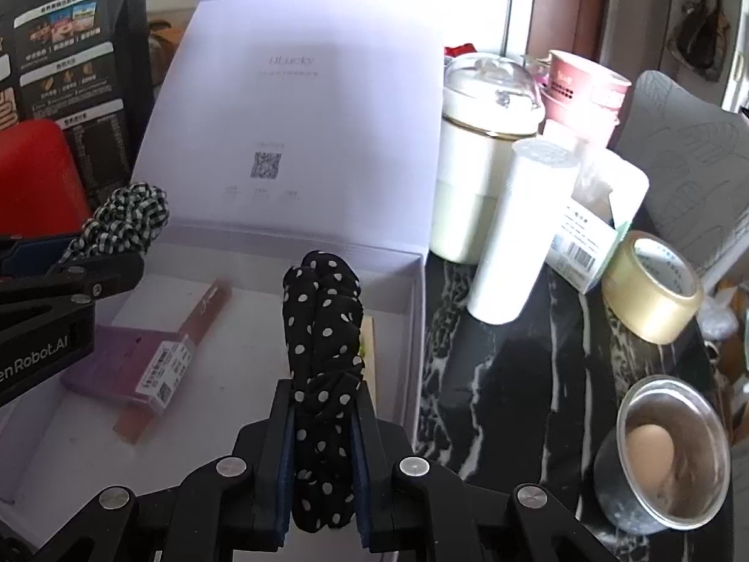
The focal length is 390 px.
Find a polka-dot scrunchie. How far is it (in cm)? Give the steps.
Location: (321, 309)
Endpoints: (293, 392), (356, 391)
Size in the image = √((356 - 293)² + (392 - 391)²) = 63 px
True size ≈ 1.8 cm
Distance = focal length · true size / size in the image = 390 · 1.8 / 63 = 11.1 cm
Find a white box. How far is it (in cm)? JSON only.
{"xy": [311, 51], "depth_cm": 25.0}
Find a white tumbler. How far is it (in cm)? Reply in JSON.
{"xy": [541, 171], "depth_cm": 18.2}
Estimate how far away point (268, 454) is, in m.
0.079
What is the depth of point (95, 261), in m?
0.140
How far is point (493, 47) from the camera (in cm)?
65.0
